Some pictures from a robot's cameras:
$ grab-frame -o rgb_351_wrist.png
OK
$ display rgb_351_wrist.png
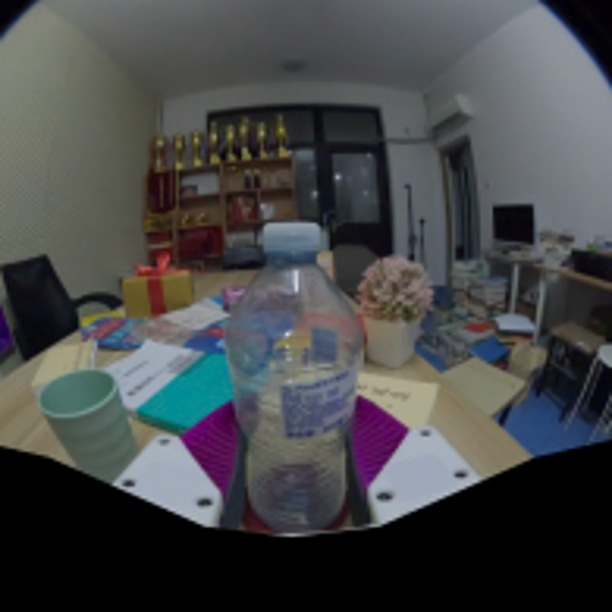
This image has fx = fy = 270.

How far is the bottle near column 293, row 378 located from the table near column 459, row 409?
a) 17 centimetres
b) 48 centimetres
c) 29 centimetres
c)
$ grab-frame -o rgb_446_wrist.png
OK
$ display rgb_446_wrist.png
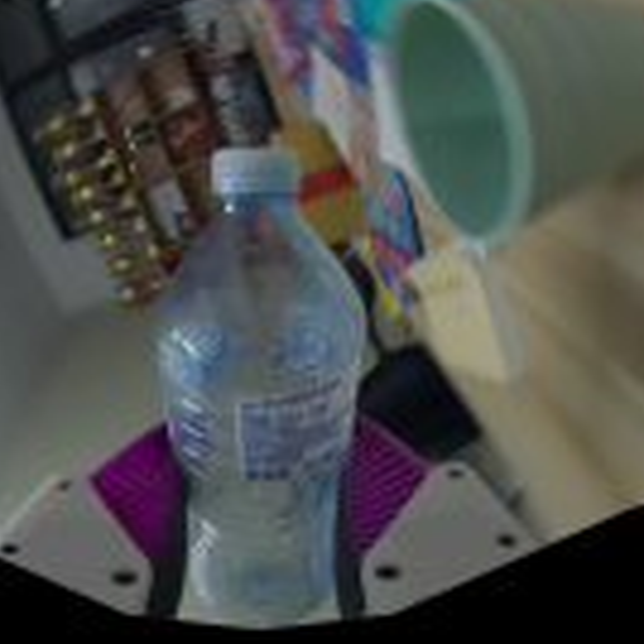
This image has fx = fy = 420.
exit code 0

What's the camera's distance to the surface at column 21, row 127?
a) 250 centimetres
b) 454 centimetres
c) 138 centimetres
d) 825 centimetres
a)
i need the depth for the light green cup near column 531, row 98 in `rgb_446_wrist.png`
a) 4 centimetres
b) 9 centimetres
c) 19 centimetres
b)
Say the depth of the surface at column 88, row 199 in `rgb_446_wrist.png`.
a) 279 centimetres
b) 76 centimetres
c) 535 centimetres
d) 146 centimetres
a)
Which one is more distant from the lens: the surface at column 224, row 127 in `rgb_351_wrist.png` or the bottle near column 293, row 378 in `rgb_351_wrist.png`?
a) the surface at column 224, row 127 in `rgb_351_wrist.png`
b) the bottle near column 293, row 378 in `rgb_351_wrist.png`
a)
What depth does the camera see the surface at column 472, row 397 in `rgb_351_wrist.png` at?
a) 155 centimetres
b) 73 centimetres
b)
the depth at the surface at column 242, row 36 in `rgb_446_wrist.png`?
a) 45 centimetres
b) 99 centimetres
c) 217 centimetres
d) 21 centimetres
c)
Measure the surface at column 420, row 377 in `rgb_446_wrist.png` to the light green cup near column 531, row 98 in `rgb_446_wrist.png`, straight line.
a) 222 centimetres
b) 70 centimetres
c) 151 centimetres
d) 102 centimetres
c)
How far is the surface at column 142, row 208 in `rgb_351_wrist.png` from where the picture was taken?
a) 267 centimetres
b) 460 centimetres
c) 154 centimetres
a)
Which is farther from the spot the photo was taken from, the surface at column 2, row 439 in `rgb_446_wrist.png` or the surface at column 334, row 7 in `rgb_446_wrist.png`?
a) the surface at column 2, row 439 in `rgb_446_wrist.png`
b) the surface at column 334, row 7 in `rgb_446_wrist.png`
a)
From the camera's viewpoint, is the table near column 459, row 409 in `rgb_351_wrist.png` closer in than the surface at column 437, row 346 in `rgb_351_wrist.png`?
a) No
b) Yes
b)
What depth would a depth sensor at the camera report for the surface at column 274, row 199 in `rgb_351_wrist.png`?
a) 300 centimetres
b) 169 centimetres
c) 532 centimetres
a)
